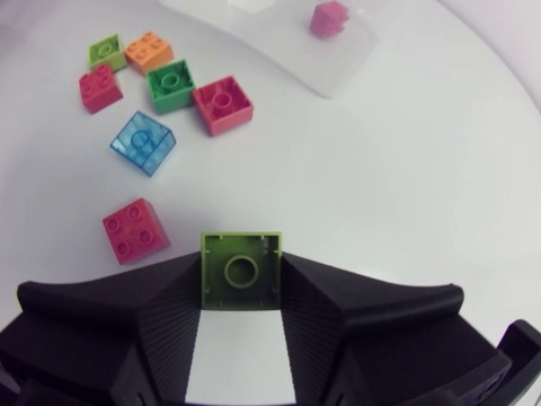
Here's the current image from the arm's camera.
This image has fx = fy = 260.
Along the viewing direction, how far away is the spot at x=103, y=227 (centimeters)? 15.0 centimeters
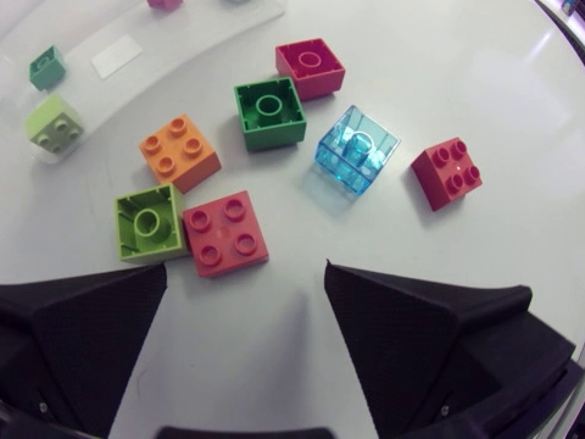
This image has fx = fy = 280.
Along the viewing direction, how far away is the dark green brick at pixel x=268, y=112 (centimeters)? 14.1 centimeters
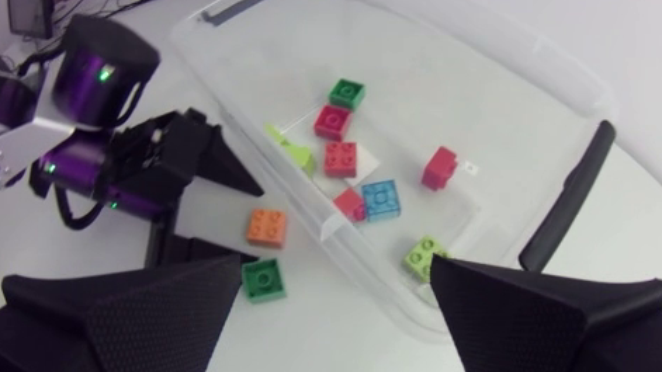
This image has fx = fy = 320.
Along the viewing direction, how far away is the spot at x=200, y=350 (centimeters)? 7.4 centimeters
